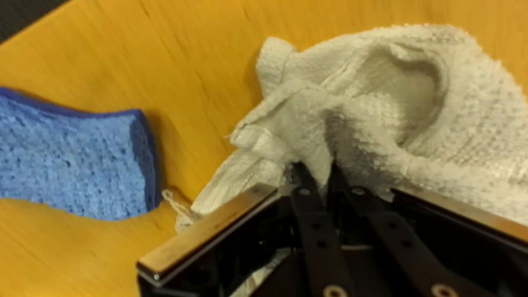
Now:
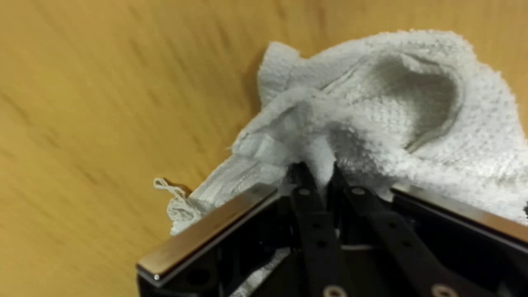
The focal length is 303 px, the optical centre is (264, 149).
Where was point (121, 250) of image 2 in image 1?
out of view
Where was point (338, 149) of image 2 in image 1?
moved
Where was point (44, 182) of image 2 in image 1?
out of view
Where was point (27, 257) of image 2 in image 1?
out of view
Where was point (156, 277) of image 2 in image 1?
on the gripper
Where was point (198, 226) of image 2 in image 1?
on the gripper
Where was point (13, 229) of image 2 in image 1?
out of view
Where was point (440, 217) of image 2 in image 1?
on the gripper
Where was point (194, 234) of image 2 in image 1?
on the gripper
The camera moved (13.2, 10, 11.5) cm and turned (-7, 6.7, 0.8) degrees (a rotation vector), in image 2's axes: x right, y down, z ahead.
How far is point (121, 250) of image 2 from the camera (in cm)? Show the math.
In image 1: out of view, so can't triangulate
Depth by eye ≈ 21.8 cm
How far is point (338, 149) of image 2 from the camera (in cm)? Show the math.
In image 1: it moved, so can't triangulate
Depth by eye ≈ 14.3 cm
